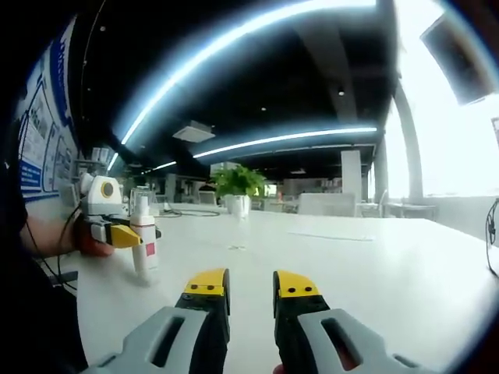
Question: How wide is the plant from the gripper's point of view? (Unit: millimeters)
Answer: 178

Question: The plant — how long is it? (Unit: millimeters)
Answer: 313

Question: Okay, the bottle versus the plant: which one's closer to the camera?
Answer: bottle

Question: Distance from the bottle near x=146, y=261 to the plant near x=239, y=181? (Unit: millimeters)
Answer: 839

